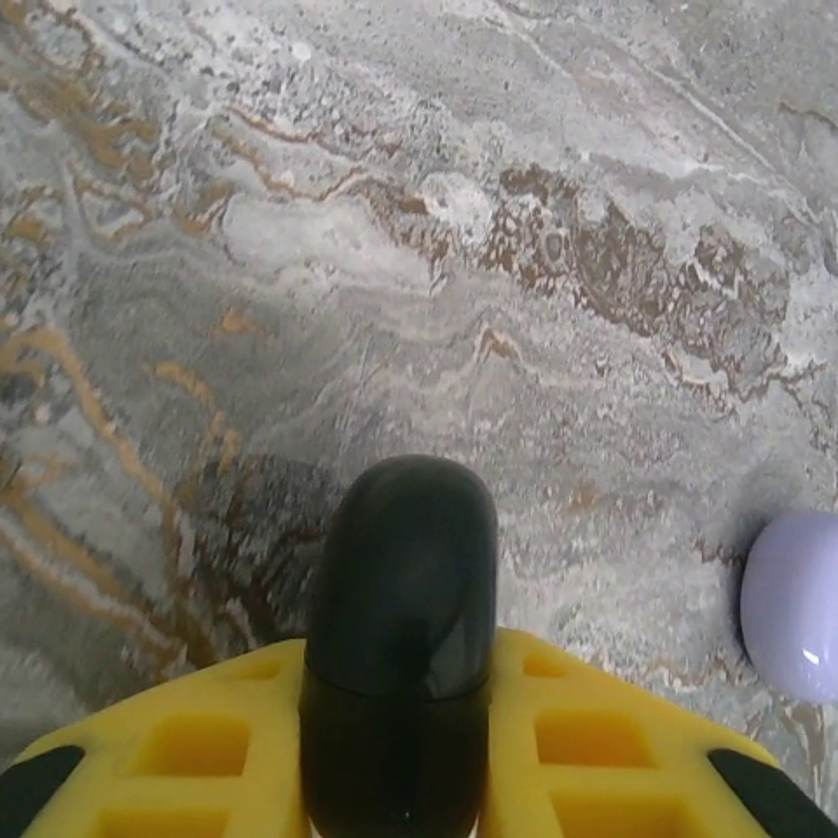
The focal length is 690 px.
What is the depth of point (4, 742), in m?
0.083
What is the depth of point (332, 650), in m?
0.068
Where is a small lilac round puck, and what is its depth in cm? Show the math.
Pixel: (814, 592)
Edge pixels: (812, 512), (812, 700)
Apparent size = 700 - 512 = 188 px
Actual size ~ 4.7 cm
Depth = focal length * actual size / apparent size = 690 * 4.7 / 188 = 17.2 cm
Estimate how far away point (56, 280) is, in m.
0.088
